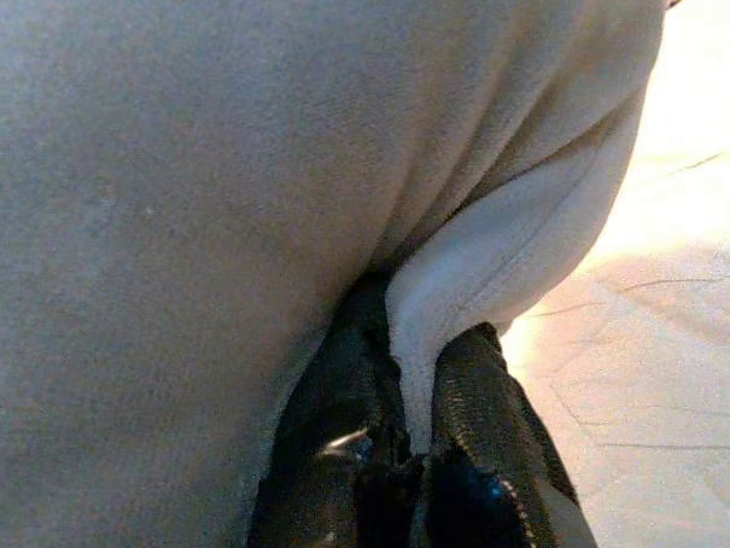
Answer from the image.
<question>What's the distance to the surface at (x=485, y=126) from the camera position?</question>
<answer>around 0.077 meters</answer>
<question>Could you estimate how far the surface at (x=707, y=344) is from the camera?</question>
<answer>around 0.279 meters</answer>
<question>Give the depth of the surface at (x=270, y=484) relative to the camera.</question>
<answer>around 0.061 meters</answer>
<question>How far away does the surface at (x=704, y=172) sit from the point where this was shot?</question>
<answer>around 0.409 meters</answer>
<question>Give me the range from the camera to the surface at (x=508, y=235).</question>
<answer>around 0.082 meters</answer>
<question>Calculate the distance from the surface at (x=508, y=235) to the surface at (x=409, y=169).</question>
<answer>around 0.022 meters</answer>
<question>What is the depth value of the surface at (x=409, y=169)?</question>
<answer>around 0.072 meters</answer>
